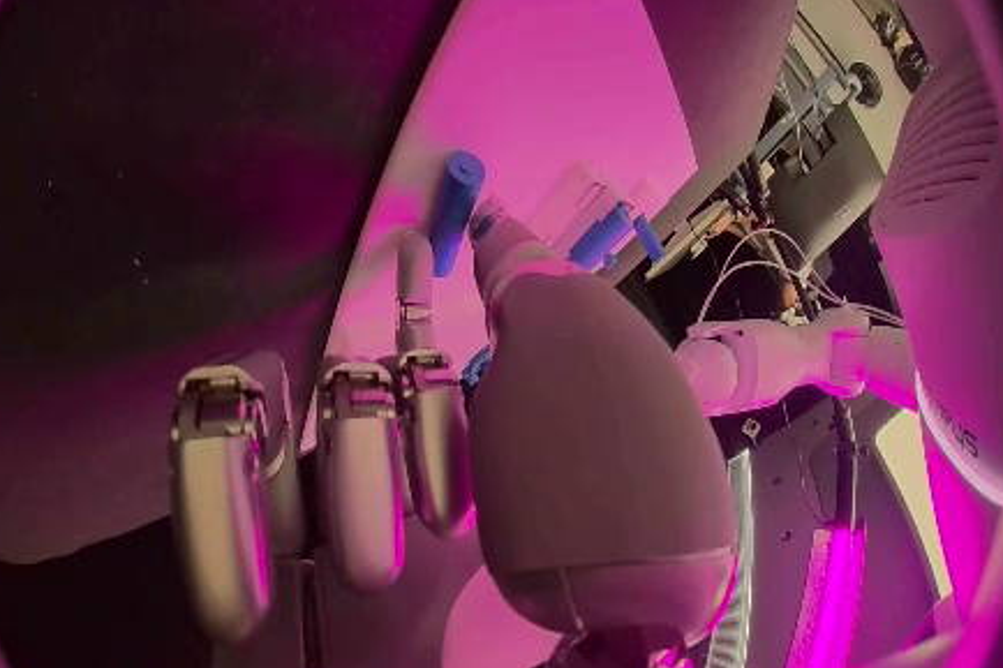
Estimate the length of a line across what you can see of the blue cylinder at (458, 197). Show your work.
Real size ≈ 5.2 cm
Endpoints: (439, 276), (469, 153)
Size in pixels = √((469 - 439)² + (276 - 153)²) = 127 px
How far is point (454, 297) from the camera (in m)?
0.210
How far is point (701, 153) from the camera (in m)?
0.290
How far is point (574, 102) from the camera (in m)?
0.119
